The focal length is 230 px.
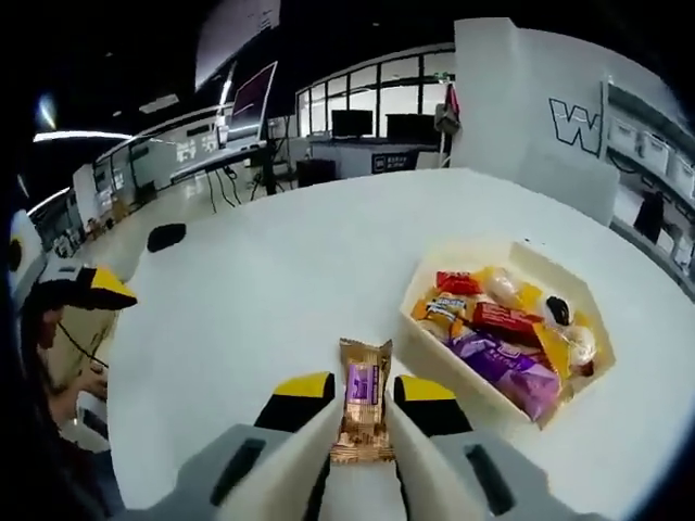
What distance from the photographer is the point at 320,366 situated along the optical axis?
5.99 inches

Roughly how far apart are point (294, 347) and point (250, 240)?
215 millimetres

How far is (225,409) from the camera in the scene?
0.381 ft

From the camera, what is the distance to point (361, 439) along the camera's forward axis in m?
0.097

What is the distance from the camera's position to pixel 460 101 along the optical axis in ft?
5.654

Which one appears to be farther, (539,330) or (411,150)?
(411,150)

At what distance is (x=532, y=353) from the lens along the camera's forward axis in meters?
0.125

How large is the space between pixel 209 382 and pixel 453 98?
267.2 centimetres

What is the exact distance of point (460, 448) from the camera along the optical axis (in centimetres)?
4.8

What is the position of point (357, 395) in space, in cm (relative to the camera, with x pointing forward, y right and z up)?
(11.9, -0.1, -7.3)

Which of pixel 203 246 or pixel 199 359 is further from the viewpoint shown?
pixel 203 246

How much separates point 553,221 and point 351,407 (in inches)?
23.57

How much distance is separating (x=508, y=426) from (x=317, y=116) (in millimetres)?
5566

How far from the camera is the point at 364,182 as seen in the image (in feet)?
1.858

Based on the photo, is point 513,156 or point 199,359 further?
point 513,156

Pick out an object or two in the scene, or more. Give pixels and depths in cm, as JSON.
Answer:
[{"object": "white bench", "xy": [250, 293], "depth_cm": 21.6}, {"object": "snack bar", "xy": [364, 414], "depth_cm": 10.8}]

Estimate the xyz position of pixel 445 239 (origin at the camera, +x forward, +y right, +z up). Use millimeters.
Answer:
(306, 121, 45)

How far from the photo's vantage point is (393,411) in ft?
0.251
